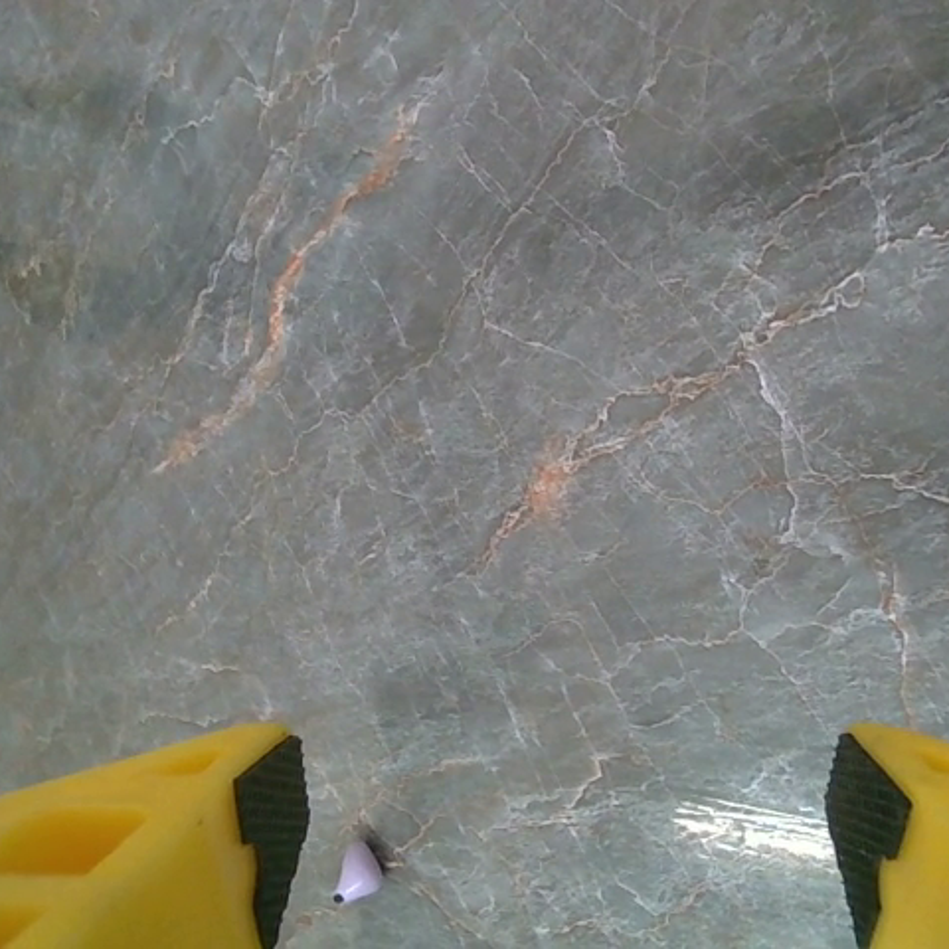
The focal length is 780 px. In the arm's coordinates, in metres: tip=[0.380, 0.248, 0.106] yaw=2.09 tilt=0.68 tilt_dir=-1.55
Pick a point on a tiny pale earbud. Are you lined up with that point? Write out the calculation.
Tiny pale earbud: pixel (358, 874)
Going straight down, the gripper lands at: (803, 585)
Gap right in the image ≈ -0.134 m
Gap up in the image ≈ -0.117 m
Image right, in the arm's axes = (cos(yaw), sin(yaw)) = (cos(2.09), sin(2.09)) = (-0.496, 0.868)
Image up, in the arm's axes = (-sin(yaw), cos(yaw)) = (-0.868, -0.496)
Move = gap right * image right + gap up * image up = -0.134 * (-0.496, 0.868) + (-0.117) * (-0.868, -0.496) = (0.168, -0.058) m
Goal = tip + move = (0.380, 0.248) + (0.168, -0.058) = (0.548, 0.190) m
Length of the move = sqrt(0.168^2 + (-0.058)^2) = 0.178 m
Lined up (within 0.02 m)? 0.178 >= 0.02, so no
